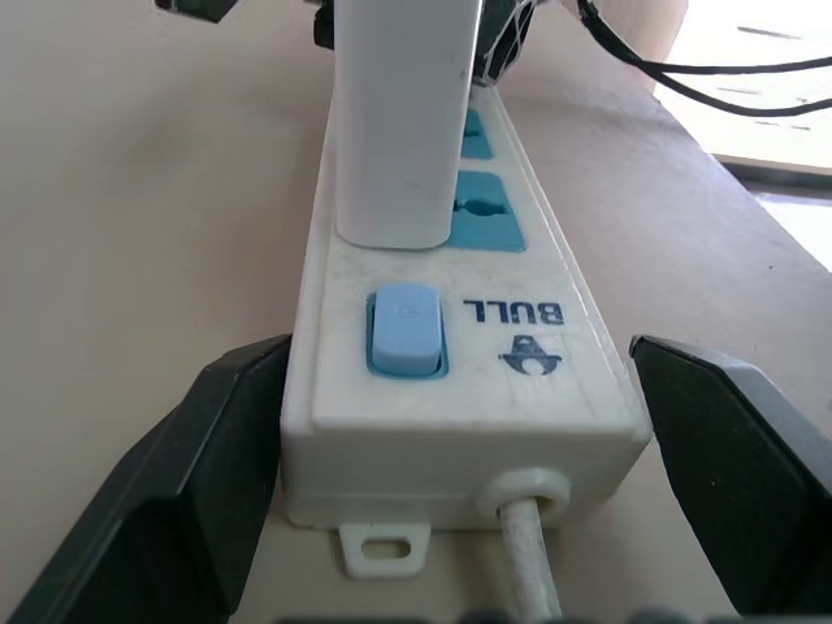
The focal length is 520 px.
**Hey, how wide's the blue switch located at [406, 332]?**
0.011 m

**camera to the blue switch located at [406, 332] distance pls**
0.084 m

